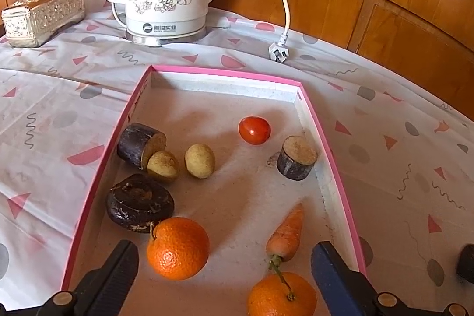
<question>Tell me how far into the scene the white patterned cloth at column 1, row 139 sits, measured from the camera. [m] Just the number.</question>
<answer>0.232</answer>
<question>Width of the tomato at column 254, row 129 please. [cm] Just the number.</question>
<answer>3.1</answer>
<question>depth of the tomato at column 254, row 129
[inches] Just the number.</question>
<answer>9.9</answer>
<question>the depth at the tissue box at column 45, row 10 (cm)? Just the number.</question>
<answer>37.8</answer>
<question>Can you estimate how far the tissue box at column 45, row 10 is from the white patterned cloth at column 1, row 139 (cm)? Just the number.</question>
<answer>33.5</answer>
